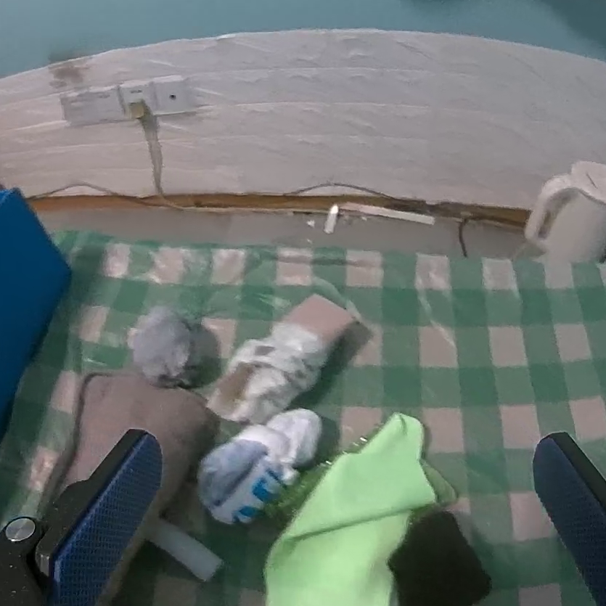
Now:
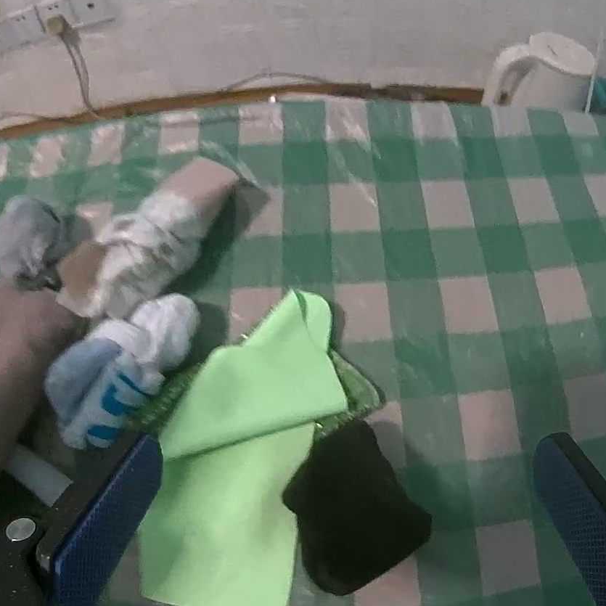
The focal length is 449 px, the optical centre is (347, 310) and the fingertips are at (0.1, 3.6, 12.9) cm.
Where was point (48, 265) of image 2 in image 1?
[186, 370]
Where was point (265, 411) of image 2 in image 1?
[374, 502]
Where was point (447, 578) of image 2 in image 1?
out of view
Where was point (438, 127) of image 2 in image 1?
[503, 280]
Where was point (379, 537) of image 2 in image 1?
[459, 588]
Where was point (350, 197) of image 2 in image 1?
[435, 339]
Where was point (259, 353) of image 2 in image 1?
[371, 460]
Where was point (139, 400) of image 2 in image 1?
[279, 490]
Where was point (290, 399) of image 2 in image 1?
[392, 494]
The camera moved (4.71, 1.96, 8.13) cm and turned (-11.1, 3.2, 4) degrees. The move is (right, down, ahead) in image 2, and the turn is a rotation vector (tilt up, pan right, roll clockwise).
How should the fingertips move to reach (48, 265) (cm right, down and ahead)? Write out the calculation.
Match in image 1: (186, 370)
Lens distortion: too large to triangulate
Depth ~ 22.7 cm
Right of the camera ~ -18.1 cm
Down from the camera ~ -2.7 cm
From the fingertips = (right, down, depth) - fingertips = (-18.1, -2.7, 22.7) - (0.1, 3.6, 12.9) = (-18.2, -6.3, 9.8) cm
Between the fingers? no
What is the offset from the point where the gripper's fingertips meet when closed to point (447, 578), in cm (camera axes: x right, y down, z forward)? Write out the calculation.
Match in image 1: out of view, so can't triangulate
Depth ~ 17.9 cm
Right of the camera ~ 4.7 cm
Down from the camera ~ 12.5 cm
From the fingertips = (right, down, depth) - fingertips = (4.7, 12.5, 17.9) - (0.1, 3.6, 12.9) = (4.6, 8.9, 5.0) cm
Between the fingers? no
